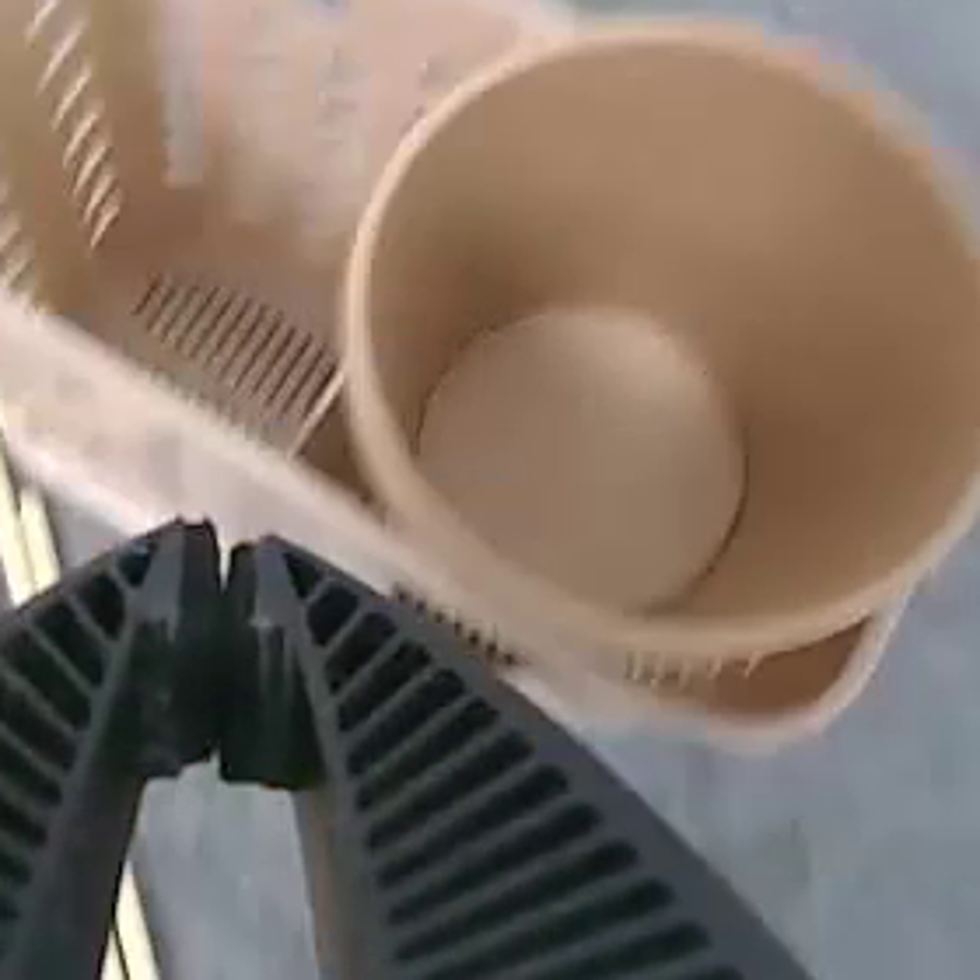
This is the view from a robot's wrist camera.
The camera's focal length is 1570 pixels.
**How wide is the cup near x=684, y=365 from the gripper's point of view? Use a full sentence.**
The estimated width of the cup near x=684, y=365 is 0.078 metres.

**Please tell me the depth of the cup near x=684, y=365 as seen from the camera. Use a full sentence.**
The distance from the camera to the cup near x=684, y=365 is 0.252 metres.

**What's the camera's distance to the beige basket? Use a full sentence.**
In this image, the depth of the beige basket is roughly 0.309 metres.

